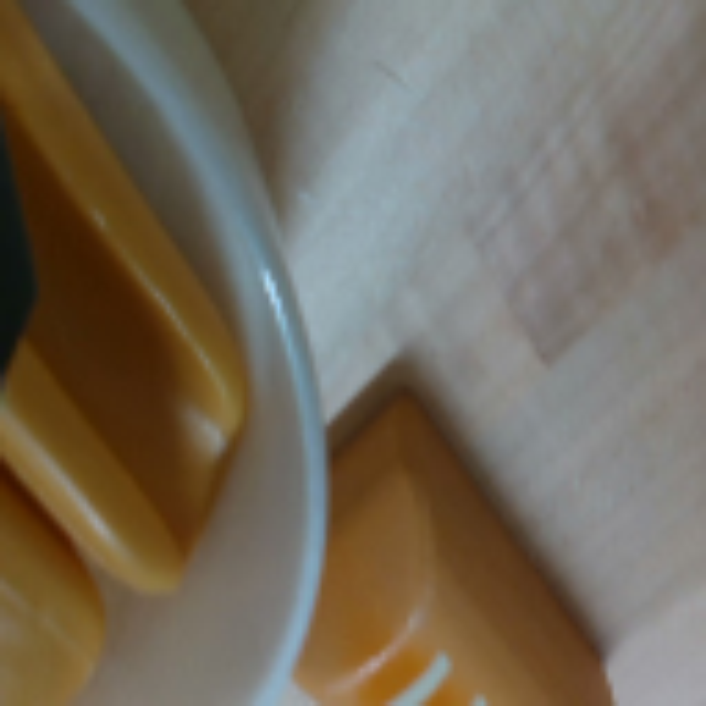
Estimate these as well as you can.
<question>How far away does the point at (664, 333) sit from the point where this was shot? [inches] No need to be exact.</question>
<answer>6 inches</answer>
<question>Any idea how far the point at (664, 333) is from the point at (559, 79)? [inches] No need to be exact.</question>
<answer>2 inches</answer>
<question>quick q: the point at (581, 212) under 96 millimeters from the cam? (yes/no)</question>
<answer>no</answer>
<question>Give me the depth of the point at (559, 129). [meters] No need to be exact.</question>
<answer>0.13 meters</answer>
